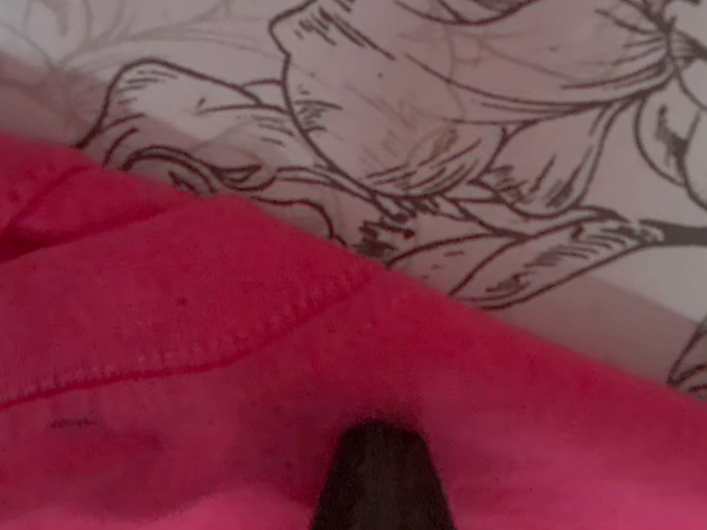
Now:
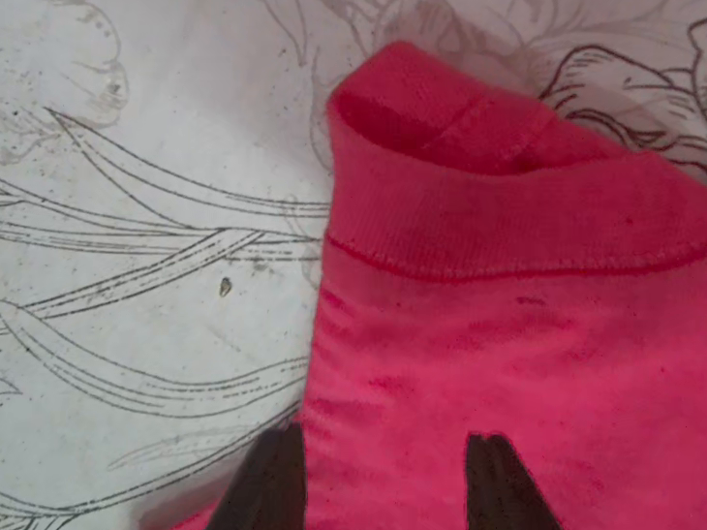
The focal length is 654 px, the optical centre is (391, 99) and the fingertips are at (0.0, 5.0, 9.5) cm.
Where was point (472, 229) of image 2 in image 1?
out of view
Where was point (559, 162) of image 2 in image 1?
[69, 235]
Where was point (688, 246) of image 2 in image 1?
[272, 321]
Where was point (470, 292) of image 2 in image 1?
out of view
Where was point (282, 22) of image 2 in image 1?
out of view
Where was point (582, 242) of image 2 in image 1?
[121, 339]
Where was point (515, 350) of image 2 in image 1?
[74, 488]
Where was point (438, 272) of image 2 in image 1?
out of view
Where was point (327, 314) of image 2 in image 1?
out of view
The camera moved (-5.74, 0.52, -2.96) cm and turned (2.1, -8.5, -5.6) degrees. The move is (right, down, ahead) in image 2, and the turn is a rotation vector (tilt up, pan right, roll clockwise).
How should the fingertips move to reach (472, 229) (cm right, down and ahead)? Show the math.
In image 1: out of view, so can't triangulate
Estimated depth ≈ 11.4 cm
Right of the camera ≈ 1.4 cm
Down from the camera ≈ 2.1 cm
Offset = (right, down, depth) - fingertips = (1.4, 2.1, 11.4) - (0.0, 5.0, 9.5) = (1.4, -2.9, 1.9) cm
If I closed now, would that point be between the fingertips? no
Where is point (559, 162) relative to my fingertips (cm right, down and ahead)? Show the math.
In image 1: (69, 235)
Lens distortion: small
With the camera's turn undone = (69, 235) rotated by (-2.1, 8.5, 5.6) degrees = (168, 225)
Shift in x = 168 - 559 = -391 px
Pixels from centre = 168 - 391 = -223 px
Depth = (focal length × move right - pixels from centre × move ahead) / shift = (654 × (-5.74) - (-223) × (-2.96)) / (-391) = (-3753.96 - 660.08) / (-391) = -4414.04 / (-391) = 11.3 cm
Right of the camera = (x - centre x) × depth / focal length = (559 - 391) × 11.3 / 654 = 2.9 cm
Down from the camera = (y - centre y) × depth / focal length = (162 - 99) × 11.3 / 654 = 1.1 cm
Offset = (right, down, depth) - fingertips = (2.9, 1.1, 11.3) - (0.0, 5.0, 9.5) = (2.9, -3.9, 1.8) cm
If I closed now, would that point be between the fingertips? no
